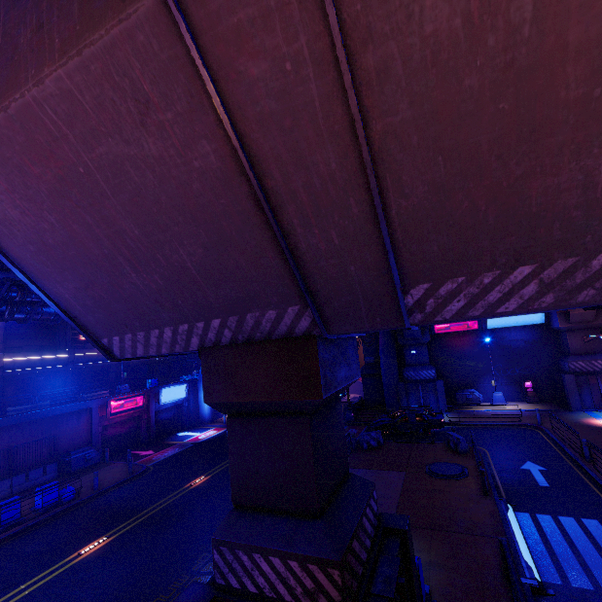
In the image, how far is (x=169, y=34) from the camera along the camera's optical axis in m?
3.26

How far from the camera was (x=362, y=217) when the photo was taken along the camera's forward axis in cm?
408

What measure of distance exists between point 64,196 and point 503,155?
611cm

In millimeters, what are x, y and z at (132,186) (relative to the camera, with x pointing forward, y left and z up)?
(4534, 2452, 1673)

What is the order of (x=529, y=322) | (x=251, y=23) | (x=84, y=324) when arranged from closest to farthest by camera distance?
1. (x=251, y=23)
2. (x=84, y=324)
3. (x=529, y=322)

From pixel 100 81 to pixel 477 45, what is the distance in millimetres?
4082

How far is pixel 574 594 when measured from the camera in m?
8.48

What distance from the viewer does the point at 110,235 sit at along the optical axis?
5.25m

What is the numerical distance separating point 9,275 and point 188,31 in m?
18.3

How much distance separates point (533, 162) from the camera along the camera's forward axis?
10.8 feet

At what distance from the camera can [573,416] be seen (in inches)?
900

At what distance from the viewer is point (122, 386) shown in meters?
27.9

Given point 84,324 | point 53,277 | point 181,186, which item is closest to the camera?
point 181,186

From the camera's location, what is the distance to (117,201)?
15.6 ft

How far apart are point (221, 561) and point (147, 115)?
25.5ft

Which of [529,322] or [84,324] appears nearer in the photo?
[84,324]

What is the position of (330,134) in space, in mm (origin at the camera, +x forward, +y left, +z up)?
(3539, -331, 1889)

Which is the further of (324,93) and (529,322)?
(529,322)

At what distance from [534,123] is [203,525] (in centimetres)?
1724

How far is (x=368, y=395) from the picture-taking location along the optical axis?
108 feet

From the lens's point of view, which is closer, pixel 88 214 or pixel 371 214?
pixel 371 214

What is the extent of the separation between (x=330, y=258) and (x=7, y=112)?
483 centimetres

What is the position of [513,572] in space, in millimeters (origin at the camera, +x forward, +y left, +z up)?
(7588, -5194, -6617)
